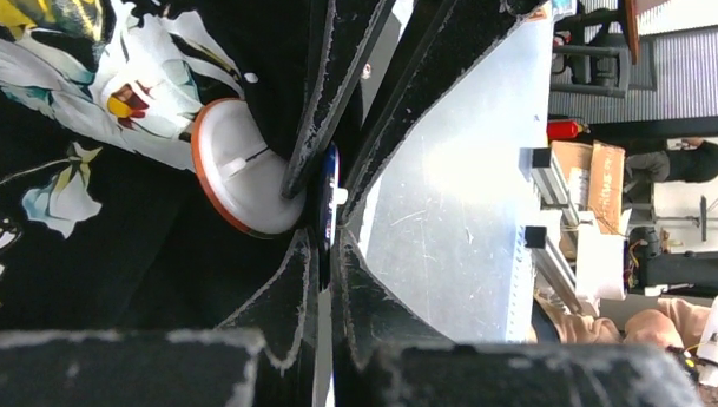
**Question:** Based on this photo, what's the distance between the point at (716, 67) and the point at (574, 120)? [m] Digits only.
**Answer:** 0.930

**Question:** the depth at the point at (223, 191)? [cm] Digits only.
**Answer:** 12.9

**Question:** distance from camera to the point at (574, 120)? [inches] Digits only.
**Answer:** 149.8

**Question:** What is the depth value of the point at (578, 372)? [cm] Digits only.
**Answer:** 3.3

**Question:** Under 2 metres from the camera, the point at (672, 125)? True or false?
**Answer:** False

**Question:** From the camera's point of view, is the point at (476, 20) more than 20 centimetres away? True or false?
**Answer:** False

